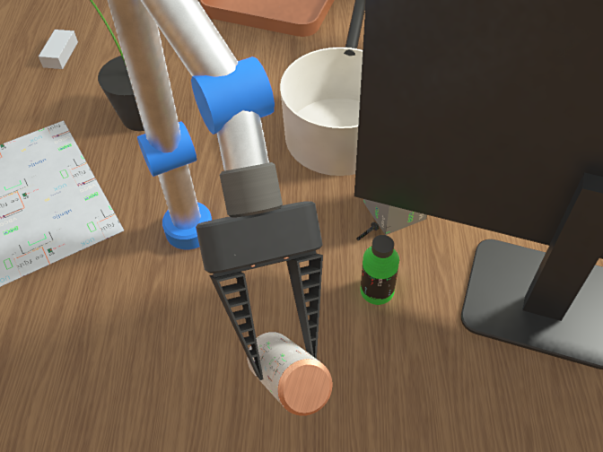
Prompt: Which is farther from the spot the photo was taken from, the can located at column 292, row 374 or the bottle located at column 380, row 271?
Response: the bottle

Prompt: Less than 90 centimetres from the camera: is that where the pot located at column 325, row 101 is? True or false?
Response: false

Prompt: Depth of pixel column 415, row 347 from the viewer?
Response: 90.4 centimetres

